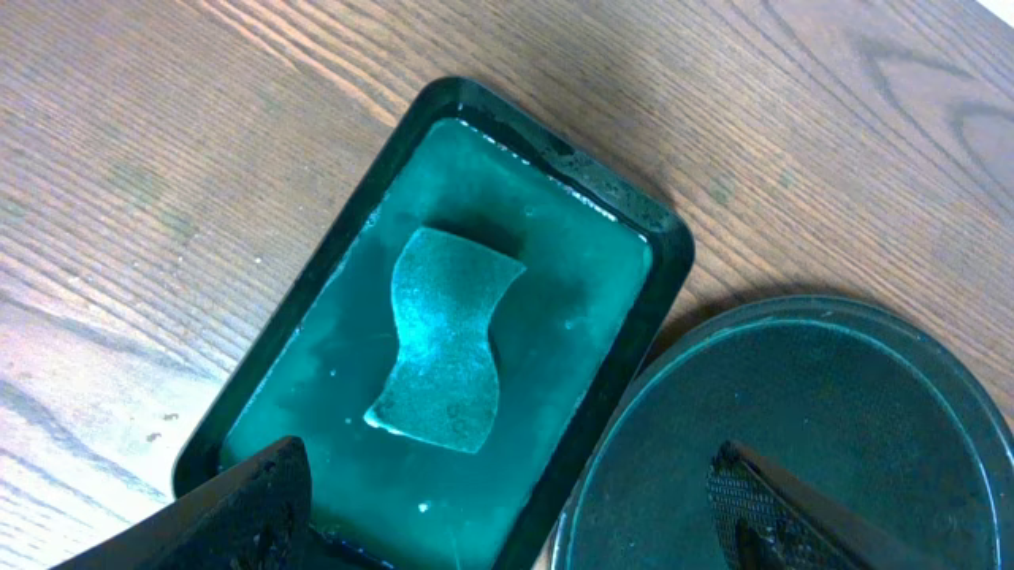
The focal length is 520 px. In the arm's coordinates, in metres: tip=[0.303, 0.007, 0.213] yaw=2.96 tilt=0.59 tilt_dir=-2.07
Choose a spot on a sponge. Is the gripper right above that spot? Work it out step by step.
Sponge: pixel (444, 342)
Spot straight below the gripper: (433, 380)
Offset right in the picture ≈ 0.006 m
Offset up in the picture ≈ 0.021 m
Picture right, in the arm's axes = (cos(yaw), sin(yaw)) = (cos(2.96), sin(2.96)) = (-0.984, 0.181)
Picture up, in the arm's axes = (-sin(yaw), cos(yaw)) = (-0.181, -0.984)
Move = offset right * picture right + offset up * picture up = 0.006 * (-0.984, 0.181) + 0.021 * (-0.181, -0.984) = (-0.010, -0.020) m
Goal = tip + move = (0.303, 0.007) + (-0.010, -0.020) = (0.293, -0.013) m
Distance to move = sqrt((-0.010)^2 + (-0.020)^2) = 0.022 m
Lined up (within 0.02 m)? 0.022 >= 0.02, so no
